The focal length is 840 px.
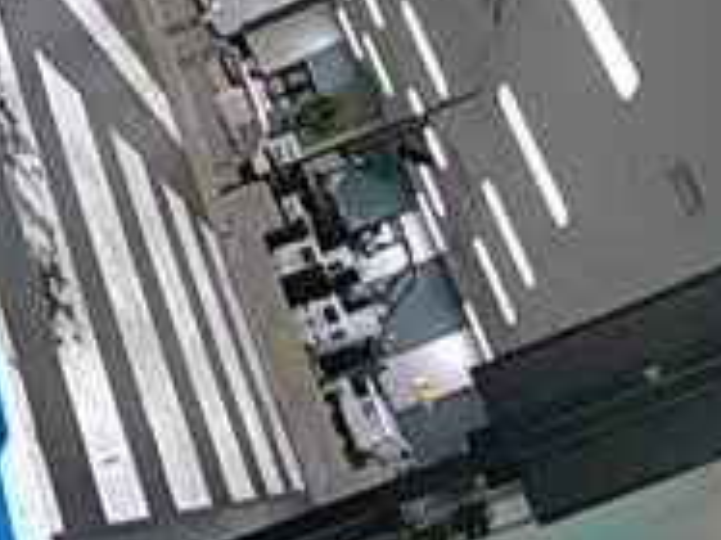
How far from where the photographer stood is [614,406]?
1626mm

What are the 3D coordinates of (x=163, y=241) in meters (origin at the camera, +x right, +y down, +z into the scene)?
(-1.210, -0.177, 5.016)

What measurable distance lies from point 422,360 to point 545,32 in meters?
5.15

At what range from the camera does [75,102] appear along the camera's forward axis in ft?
13.90

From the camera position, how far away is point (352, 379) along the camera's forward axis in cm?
980.1

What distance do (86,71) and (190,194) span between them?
195.0 centimetres

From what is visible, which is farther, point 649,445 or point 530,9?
point 530,9

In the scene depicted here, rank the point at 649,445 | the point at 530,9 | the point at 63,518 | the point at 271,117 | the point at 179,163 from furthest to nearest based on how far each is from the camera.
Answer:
the point at 271,117
the point at 179,163
the point at 530,9
the point at 63,518
the point at 649,445

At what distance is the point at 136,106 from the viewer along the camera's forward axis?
19.336 feet

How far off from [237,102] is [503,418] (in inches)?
305.03

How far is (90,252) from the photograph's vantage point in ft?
11.41

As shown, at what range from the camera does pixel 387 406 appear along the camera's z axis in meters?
9.80

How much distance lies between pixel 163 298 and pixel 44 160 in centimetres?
125.6

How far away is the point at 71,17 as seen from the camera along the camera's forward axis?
4.88m

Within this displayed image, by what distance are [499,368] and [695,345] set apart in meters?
0.37

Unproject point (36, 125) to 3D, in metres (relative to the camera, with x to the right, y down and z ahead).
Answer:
(-1.384, -0.621, 3.442)

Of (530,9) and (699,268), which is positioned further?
(530,9)

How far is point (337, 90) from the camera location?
356.99 inches

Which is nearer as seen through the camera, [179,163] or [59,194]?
[59,194]

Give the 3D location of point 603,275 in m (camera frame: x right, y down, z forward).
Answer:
(1.745, 0.050, 6.465)

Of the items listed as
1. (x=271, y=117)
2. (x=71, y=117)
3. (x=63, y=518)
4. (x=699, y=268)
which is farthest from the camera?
(x=271, y=117)

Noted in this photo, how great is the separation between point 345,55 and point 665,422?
792.9 centimetres

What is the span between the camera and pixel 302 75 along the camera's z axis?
9.12 m
